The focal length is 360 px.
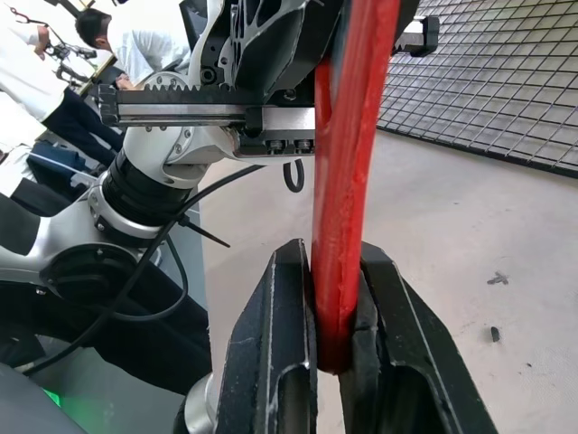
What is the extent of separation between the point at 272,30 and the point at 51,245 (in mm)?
260

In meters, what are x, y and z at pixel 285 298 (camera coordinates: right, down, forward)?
(0.000, 0.016, 0.068)

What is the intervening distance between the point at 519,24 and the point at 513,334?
0.21 metres

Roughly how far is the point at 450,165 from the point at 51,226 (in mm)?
288

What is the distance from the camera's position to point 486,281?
0.574 ft

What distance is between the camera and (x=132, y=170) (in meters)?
0.24

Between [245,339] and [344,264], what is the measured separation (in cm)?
2.2

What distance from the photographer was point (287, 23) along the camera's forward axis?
0.215 ft

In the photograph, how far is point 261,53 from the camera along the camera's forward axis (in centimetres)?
8.7

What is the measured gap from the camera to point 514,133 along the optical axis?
204 millimetres

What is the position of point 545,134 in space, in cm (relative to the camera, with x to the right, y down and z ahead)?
(14.3, -4.5, 19.2)

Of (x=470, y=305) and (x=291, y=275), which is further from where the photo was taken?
(x=470, y=305)

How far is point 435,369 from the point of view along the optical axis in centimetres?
5.7

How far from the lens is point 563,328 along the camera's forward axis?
0.14 metres

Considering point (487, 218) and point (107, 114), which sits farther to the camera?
point (487, 218)

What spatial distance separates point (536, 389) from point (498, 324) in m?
0.03

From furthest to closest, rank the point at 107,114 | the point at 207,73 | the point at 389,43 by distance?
the point at 207,73 > the point at 107,114 > the point at 389,43

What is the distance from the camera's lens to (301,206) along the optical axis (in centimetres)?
29.1

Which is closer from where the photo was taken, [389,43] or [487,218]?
[389,43]

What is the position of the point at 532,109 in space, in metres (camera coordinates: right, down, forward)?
(0.144, -0.062, 0.204)

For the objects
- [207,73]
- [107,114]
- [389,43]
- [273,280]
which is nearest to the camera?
[389,43]

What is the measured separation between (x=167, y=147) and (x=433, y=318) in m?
0.20

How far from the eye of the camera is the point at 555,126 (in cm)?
19.0
